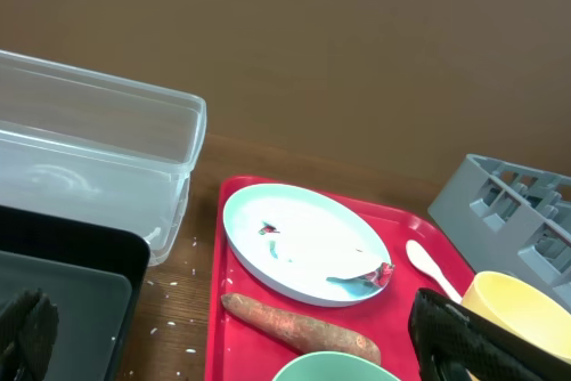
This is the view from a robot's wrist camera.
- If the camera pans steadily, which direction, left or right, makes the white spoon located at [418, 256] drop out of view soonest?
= left
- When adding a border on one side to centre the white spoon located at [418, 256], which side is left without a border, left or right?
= left
